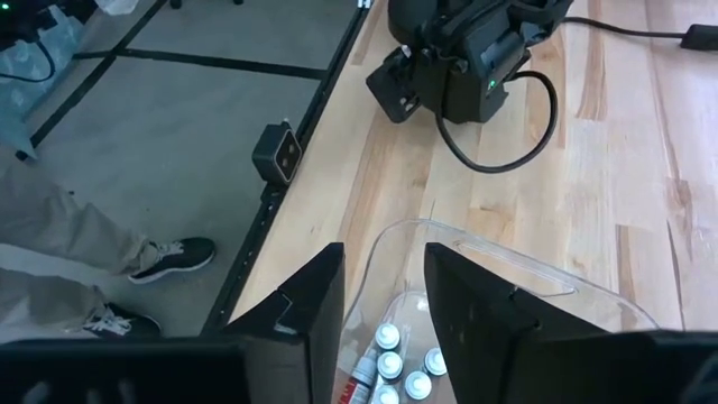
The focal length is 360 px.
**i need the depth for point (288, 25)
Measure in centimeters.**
195.2 centimeters

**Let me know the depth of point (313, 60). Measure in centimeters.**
177.9 centimeters

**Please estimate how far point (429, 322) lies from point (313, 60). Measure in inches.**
66.6 inches

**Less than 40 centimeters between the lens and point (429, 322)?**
Yes

